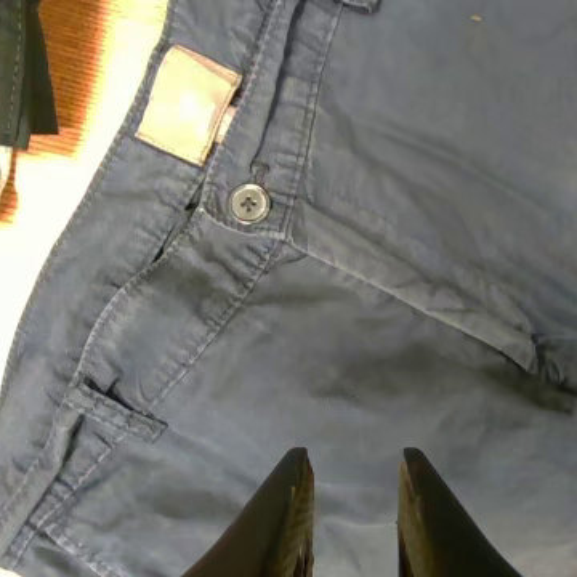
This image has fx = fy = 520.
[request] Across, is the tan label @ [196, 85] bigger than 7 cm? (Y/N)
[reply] N
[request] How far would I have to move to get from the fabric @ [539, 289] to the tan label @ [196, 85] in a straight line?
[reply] The actual distance between the fabric @ [539, 289] and the tan label @ [196, 85] is close to 18.8 cm.
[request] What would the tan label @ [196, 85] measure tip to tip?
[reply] In real life, the tan label @ [196, 85] is about 4.2 cm long.
